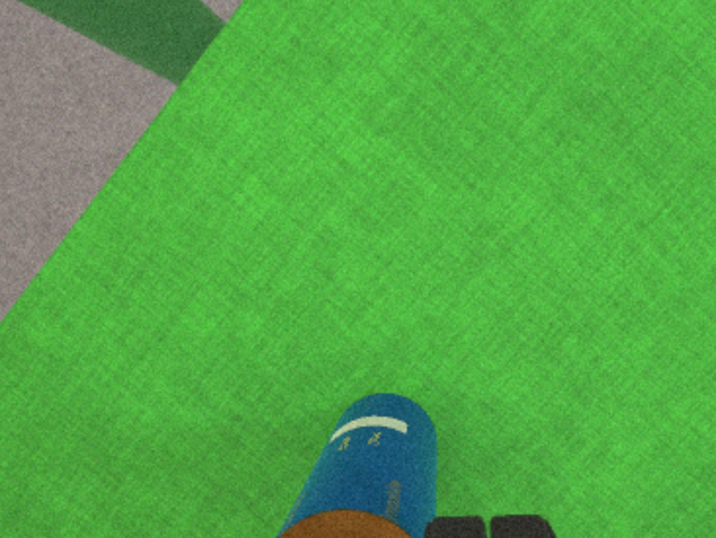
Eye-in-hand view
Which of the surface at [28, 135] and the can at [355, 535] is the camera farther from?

the surface at [28, 135]

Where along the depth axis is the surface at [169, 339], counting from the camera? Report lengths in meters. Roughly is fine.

0.32m

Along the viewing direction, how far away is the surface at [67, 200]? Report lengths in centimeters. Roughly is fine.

126cm

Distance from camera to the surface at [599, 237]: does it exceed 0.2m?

yes

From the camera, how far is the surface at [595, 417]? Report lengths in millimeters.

286mm

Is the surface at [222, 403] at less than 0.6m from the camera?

yes

